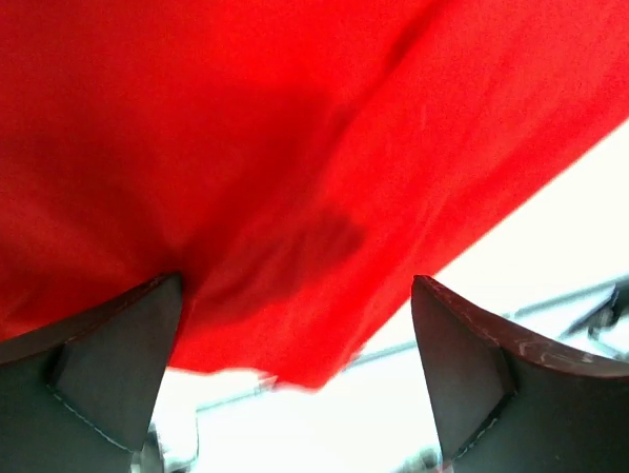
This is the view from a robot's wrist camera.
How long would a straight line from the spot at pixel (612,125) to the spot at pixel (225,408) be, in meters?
0.253 m.
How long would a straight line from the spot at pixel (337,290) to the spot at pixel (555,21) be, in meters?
0.133 m.
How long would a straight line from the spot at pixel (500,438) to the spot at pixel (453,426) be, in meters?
0.028 m.
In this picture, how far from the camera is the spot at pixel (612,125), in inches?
7.5 in.
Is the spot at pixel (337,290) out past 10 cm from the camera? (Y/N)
Y.
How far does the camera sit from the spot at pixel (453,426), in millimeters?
105 mm.
